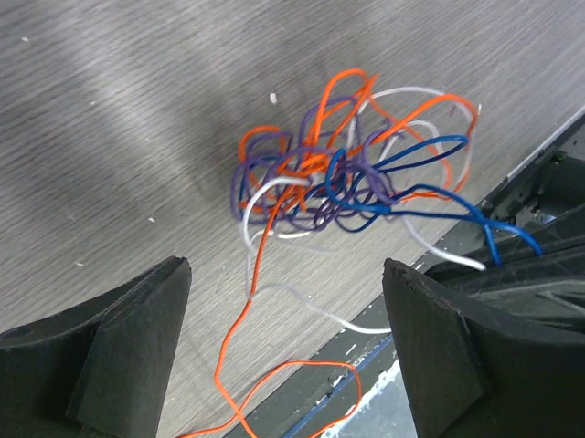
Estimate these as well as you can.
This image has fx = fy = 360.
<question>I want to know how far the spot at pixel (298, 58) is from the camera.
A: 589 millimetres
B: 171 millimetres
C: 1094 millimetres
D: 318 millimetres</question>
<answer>B</answer>
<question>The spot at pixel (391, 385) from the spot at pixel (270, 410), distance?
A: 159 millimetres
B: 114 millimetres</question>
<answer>A</answer>
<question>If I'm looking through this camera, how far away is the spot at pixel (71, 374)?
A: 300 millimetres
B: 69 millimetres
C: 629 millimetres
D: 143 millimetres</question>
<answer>B</answer>
